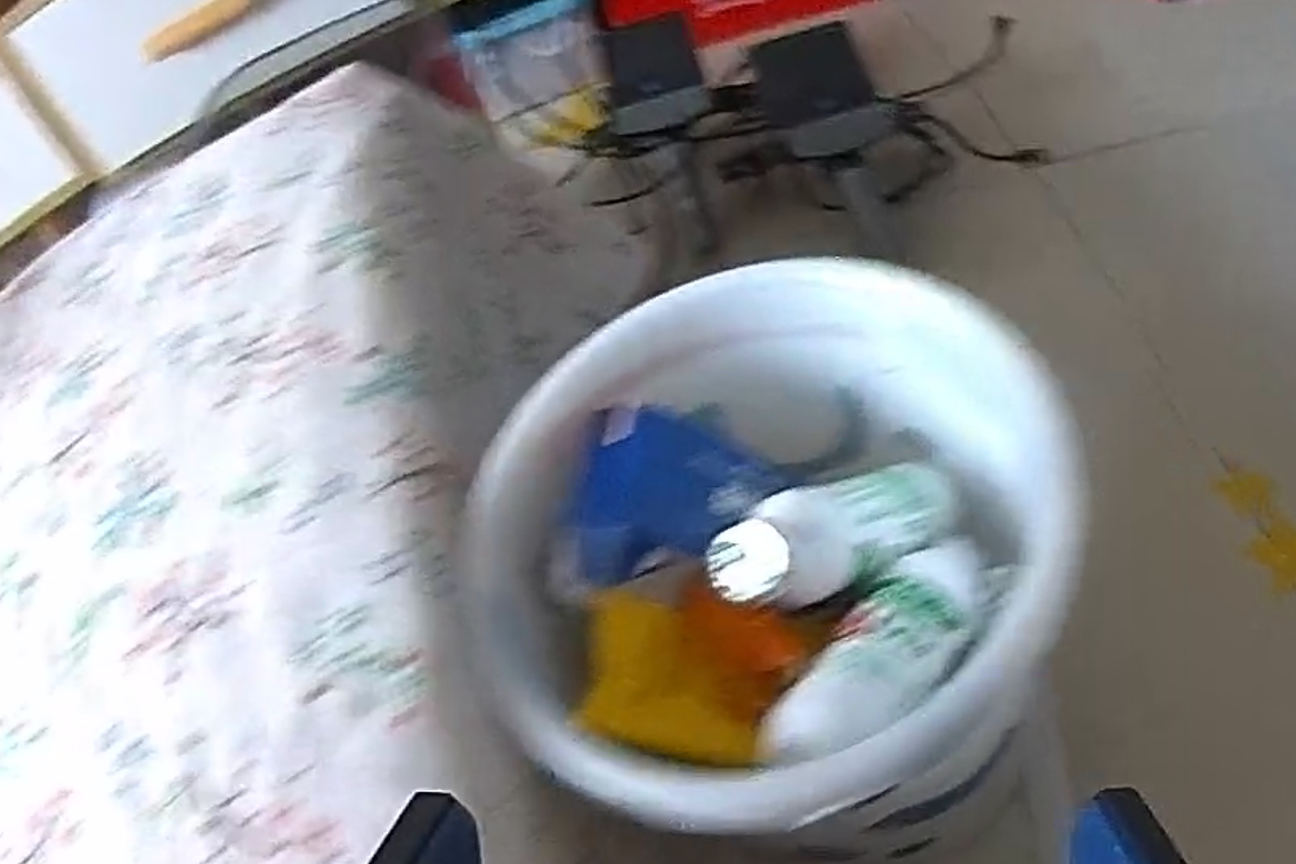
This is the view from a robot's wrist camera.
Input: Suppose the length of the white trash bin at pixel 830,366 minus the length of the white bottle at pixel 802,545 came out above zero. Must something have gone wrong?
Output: no
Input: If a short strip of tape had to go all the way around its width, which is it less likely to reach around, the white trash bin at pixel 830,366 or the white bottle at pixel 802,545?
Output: the white trash bin
